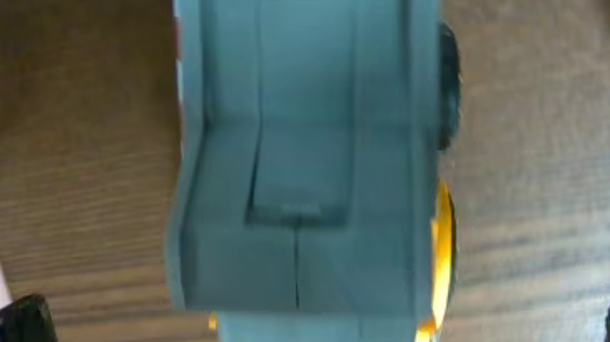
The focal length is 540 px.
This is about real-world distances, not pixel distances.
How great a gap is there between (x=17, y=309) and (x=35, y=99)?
0.11 m

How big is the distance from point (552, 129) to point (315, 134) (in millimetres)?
88

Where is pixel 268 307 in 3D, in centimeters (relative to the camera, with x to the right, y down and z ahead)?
(-0.6, 2.3, 9.4)

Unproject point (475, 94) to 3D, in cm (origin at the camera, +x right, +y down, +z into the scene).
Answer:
(4.9, -2.2, 15.4)

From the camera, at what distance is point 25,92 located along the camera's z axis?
174mm

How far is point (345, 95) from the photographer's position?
0.10m

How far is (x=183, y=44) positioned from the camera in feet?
0.32

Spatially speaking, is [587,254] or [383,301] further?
[587,254]

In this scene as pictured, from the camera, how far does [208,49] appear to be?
3.94 inches

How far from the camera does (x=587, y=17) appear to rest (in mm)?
146

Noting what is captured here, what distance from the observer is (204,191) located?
9.6 cm

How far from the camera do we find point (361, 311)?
92 millimetres

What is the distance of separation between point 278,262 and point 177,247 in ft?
0.06

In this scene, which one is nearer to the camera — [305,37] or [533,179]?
[305,37]

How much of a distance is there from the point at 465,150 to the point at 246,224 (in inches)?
3.44

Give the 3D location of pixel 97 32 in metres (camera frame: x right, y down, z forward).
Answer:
(-0.064, -0.043, 0.167)

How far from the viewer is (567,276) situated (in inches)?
6.36

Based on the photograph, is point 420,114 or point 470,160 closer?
point 420,114

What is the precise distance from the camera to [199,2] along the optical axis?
0.10m

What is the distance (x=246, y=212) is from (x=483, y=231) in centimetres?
9.4

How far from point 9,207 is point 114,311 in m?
0.05
